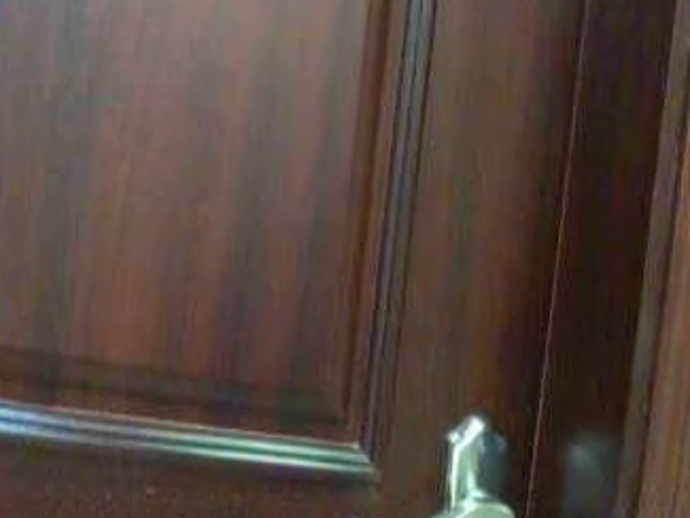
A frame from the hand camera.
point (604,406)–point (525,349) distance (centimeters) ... 7
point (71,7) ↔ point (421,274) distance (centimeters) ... 27
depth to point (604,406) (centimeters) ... 46
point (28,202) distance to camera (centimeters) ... 44
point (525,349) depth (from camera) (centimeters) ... 52
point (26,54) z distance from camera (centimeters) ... 44
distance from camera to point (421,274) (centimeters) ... 50
